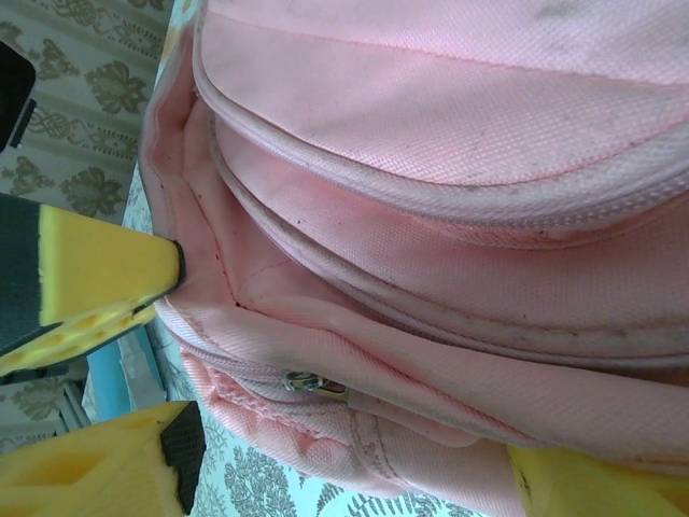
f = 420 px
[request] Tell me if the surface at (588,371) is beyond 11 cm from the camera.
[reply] no
